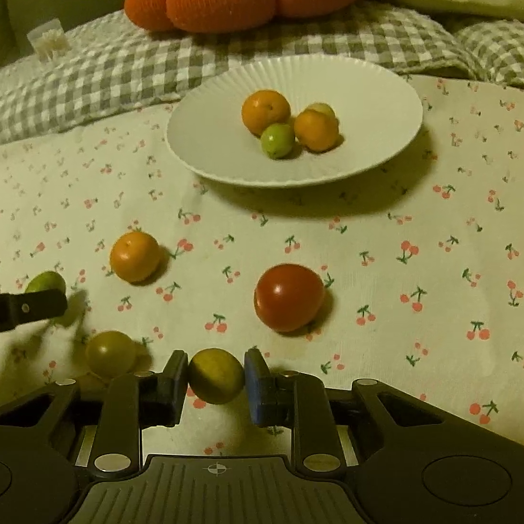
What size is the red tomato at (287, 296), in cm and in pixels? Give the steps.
Real size ≈ 3.7 cm
Endpoints: (272, 329), (303, 266)
Size in the image = √((303 − 272)² + (329 − 266)²) = 70 px
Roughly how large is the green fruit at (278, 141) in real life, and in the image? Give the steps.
Real size ≈ 2.6 cm
Endpoints: (260, 141), (294, 141)
Size in the image = 294 − 260 = 34 px
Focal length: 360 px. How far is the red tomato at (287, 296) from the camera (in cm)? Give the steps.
Distance from the camera = focal length × real size ÷ size in the image = 360 × 3.7 ÷ 70 = 19.0 cm
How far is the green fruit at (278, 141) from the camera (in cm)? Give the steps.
Distance from the camera = focal length × real size ÷ size in the image = 360 × 2.6 ÷ 34 = 27.5 cm
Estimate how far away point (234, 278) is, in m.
0.228
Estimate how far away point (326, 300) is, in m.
0.199
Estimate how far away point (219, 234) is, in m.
0.254
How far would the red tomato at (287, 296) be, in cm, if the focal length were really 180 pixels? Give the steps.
Distance from the camera = focal length × real size ÷ size in the image = 180 × 3.7 ÷ 70 = 9.5 cm
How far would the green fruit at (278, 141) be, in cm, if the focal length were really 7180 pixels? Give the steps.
Distance from the camera = focal length × real size ÷ size in the image = 7180 × 2.6 ÷ 34 = 549.1 cm
